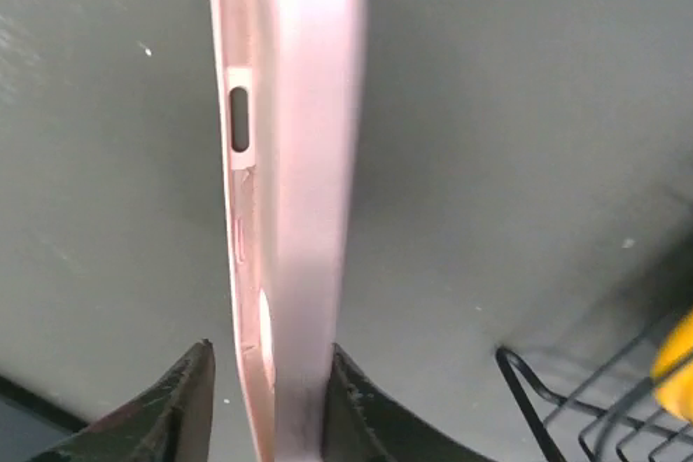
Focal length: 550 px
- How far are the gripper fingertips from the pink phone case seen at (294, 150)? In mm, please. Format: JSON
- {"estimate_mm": 75}
